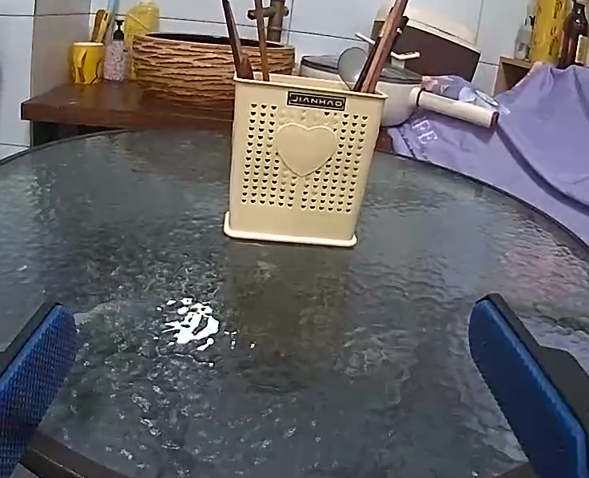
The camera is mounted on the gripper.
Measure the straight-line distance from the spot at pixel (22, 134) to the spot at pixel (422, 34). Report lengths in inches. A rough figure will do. That's roughly 39 in.
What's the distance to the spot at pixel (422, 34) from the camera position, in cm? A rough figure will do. Estimated at 112 cm.
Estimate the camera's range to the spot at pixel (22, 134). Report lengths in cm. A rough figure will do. It's 97 cm away.
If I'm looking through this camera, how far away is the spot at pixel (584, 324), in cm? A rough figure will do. That's 40 cm.
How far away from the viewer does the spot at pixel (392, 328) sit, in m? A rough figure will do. 0.38 m.
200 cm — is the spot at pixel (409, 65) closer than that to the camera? yes
